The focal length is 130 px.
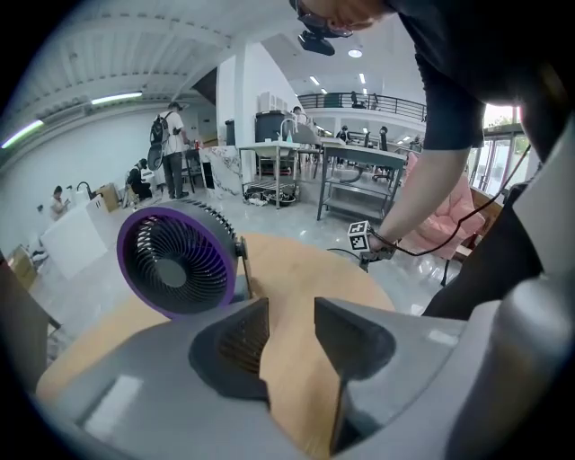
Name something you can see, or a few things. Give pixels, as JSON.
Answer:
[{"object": "purple ring", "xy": [176, 261]}]

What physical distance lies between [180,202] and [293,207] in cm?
165.4

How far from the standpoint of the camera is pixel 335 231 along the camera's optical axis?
128.6 cm

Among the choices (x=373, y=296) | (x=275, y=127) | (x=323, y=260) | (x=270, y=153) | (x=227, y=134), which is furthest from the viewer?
(x=227, y=134)

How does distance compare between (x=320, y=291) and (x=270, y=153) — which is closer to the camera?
(x=320, y=291)

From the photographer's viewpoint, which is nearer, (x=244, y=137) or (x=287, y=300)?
(x=287, y=300)

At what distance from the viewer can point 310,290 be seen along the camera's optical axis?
0.244 m

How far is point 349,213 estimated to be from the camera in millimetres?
1562

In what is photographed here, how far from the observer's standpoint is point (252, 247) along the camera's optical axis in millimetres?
346

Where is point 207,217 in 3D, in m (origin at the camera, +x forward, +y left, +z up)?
(0.130, 0.085, 0.015)

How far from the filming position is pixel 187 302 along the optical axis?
0.479 feet

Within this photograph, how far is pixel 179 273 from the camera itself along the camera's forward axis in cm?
12.2

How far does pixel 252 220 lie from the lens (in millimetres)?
1418

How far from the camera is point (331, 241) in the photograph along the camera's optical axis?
3.777 ft

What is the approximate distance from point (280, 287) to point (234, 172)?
2.163 metres

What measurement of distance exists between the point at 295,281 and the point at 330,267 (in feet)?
0.297

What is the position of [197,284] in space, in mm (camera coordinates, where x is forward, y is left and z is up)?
(146, 115, -67)

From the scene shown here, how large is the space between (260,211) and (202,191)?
1.618m
